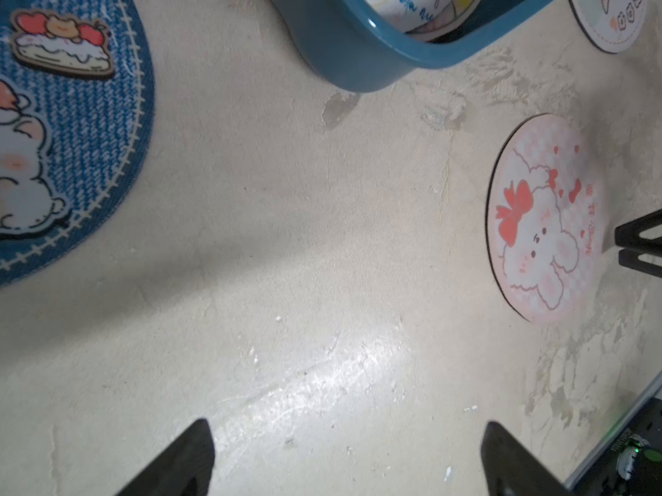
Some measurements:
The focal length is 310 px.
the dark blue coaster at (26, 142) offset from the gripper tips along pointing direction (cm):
6.6
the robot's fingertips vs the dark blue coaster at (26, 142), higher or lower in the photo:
lower
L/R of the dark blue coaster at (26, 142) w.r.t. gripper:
left
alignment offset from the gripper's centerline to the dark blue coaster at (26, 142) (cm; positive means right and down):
[-13.2, -7.5]
